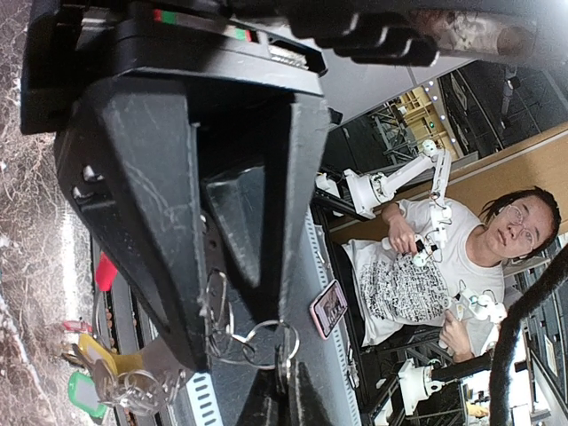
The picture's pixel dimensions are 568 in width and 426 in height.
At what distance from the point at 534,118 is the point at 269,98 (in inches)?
186.04

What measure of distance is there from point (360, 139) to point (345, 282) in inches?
178.69

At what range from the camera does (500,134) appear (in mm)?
3832

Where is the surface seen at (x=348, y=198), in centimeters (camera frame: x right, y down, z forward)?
(22.4, -5.0, 93.4)

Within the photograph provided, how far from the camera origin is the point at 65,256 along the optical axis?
23.7 cm

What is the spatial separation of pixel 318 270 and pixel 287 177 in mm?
561

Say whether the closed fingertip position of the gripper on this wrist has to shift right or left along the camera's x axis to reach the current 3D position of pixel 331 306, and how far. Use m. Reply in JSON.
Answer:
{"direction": "right", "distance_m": 0.110}

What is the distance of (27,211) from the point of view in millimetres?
217

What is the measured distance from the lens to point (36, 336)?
18.7 cm

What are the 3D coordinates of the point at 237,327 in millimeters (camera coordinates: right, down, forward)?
(-52, 149, 385)

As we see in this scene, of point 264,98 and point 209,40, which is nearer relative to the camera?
point 209,40

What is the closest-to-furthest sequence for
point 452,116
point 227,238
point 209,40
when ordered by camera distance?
point 209,40
point 227,238
point 452,116

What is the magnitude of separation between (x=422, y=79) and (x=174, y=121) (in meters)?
1.431

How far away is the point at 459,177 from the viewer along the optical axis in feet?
6.263

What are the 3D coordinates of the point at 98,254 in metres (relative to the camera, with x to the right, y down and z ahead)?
(-0.179, 0.040, 0.270)

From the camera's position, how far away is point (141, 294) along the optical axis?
0.087 metres

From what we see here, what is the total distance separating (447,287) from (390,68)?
865 millimetres

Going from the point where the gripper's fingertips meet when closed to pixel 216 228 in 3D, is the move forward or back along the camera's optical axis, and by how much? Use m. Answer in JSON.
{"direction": "forward", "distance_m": 0.024}

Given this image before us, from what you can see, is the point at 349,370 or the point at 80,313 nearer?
the point at 80,313

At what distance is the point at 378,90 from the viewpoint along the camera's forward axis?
1.210 meters

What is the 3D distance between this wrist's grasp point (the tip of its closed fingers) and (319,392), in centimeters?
47.0

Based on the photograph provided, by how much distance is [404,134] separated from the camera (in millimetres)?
5896

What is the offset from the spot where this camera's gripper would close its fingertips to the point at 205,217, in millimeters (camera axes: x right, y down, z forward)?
(-31, -53, 26)

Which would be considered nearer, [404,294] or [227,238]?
[227,238]

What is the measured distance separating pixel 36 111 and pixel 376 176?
0.953m

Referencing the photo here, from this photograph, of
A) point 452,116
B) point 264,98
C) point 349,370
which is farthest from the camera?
point 452,116

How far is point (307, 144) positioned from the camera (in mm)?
93
